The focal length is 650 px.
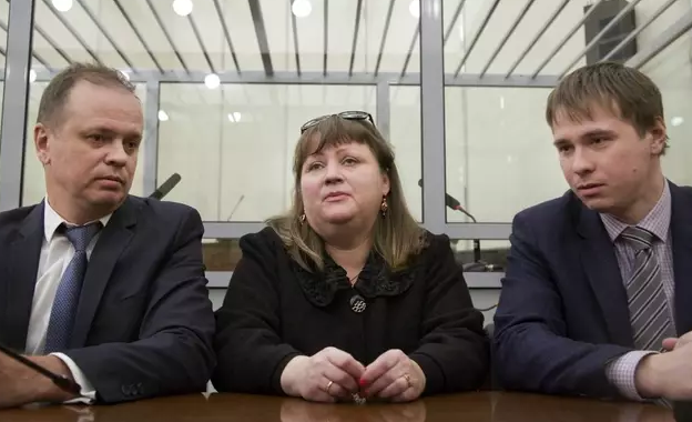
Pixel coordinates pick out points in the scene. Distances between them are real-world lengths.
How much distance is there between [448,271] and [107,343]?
2.73ft

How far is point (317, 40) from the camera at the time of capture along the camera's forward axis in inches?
134

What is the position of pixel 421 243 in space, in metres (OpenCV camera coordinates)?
(0.20, 0.09, 1.70)

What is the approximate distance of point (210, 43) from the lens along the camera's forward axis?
11.1ft

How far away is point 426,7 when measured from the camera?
9.44 ft

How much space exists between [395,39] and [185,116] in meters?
1.11

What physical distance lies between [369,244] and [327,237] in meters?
0.12

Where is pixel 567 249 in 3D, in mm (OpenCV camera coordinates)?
(519, 90, 1519)

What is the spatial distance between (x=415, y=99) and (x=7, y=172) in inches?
70.5

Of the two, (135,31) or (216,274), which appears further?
(135,31)

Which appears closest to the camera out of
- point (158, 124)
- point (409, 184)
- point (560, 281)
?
point (560, 281)

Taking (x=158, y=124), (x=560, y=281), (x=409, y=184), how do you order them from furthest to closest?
(x=158, y=124)
(x=409, y=184)
(x=560, y=281)

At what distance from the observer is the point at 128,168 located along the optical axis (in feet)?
4.94

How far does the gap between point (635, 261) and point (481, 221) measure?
52.6 inches

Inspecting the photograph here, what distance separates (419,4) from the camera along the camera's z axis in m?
2.88

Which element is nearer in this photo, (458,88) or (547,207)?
(547,207)

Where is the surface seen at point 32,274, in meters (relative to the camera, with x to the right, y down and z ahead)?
(-0.70, 0.14, 1.44)

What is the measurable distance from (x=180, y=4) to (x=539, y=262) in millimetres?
2416

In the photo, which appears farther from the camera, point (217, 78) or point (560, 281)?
point (217, 78)

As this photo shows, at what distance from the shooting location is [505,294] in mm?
1542

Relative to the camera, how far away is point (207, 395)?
4.01 feet

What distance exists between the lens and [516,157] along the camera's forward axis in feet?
10.0

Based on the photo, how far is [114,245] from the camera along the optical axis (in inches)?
58.3
